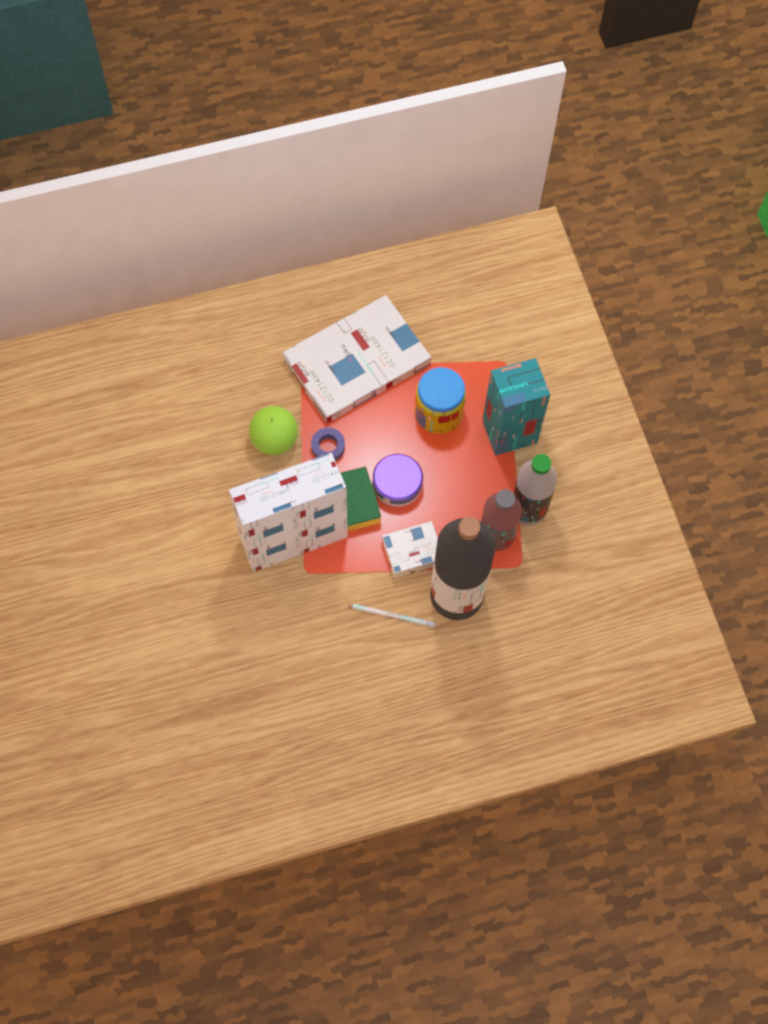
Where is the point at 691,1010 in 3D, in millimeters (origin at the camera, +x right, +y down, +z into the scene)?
(605, 981, 2907)

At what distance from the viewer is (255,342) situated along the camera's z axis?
2579 mm

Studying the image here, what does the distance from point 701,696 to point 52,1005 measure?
144.3 centimetres

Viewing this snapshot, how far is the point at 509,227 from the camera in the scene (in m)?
2.671

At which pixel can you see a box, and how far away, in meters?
(291,512), 2.249 meters

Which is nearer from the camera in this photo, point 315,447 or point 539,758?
point 539,758

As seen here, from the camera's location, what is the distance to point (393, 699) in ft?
7.701

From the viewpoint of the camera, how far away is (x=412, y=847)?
3.016 meters

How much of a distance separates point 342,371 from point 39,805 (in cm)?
86.9

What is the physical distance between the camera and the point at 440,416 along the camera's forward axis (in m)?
2.446

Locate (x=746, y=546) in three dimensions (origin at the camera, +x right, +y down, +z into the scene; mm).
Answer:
(802, 76, 3267)

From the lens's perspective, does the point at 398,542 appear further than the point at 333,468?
Yes

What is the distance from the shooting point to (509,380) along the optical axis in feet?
7.685

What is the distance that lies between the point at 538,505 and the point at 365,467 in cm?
29.9

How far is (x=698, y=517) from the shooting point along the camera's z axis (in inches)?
129.57

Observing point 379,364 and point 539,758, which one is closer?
point 539,758

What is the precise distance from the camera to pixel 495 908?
9.757 feet

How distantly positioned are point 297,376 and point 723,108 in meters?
1.712
